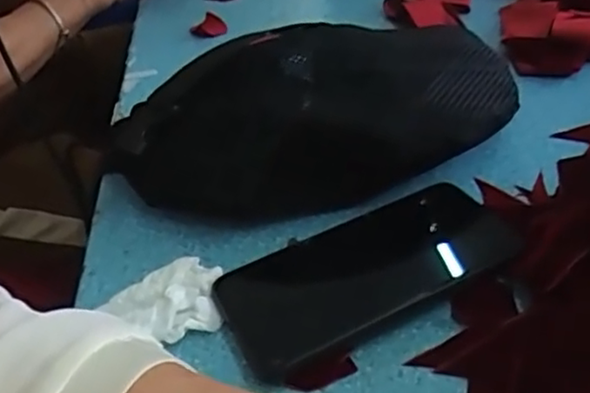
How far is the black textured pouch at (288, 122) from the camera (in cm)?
44.8
